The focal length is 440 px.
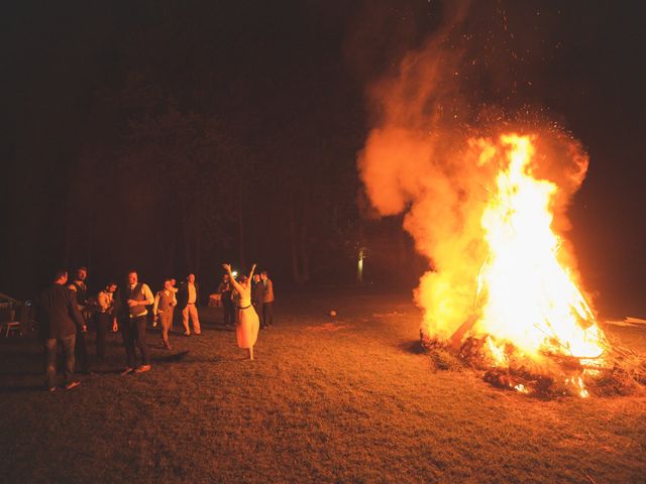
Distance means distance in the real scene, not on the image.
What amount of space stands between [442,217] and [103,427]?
1056 centimetres

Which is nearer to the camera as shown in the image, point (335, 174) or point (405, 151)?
point (405, 151)

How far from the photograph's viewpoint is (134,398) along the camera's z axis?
7.46 meters

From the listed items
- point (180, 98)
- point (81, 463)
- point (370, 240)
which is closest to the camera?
point (81, 463)

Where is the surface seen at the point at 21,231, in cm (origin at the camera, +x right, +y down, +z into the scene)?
(-2282, -80, 3297)

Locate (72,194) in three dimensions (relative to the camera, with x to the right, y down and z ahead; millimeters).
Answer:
(-16993, -3248, 29484)

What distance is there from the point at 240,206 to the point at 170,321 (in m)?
17.7

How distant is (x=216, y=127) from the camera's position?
2195 centimetres

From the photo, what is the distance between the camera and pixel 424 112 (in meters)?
13.8

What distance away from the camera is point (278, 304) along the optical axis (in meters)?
21.0

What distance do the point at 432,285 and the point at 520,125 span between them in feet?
16.7

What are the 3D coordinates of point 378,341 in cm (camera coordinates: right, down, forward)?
(151, 273, 1195)

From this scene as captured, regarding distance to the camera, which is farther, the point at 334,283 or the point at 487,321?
the point at 334,283

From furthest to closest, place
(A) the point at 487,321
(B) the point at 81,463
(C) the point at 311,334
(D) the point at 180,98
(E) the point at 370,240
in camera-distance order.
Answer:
(E) the point at 370,240 > (D) the point at 180,98 > (C) the point at 311,334 > (A) the point at 487,321 > (B) the point at 81,463

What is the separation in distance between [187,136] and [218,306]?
29.0 ft

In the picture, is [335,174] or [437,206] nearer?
[437,206]

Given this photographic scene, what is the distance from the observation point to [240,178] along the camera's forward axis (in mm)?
25016

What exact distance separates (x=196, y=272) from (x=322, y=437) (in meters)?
24.5

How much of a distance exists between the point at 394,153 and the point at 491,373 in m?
7.93

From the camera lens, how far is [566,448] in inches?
222

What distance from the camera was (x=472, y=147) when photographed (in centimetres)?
1198

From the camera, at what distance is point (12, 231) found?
1303 inches

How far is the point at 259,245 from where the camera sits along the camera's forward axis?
40.3 meters
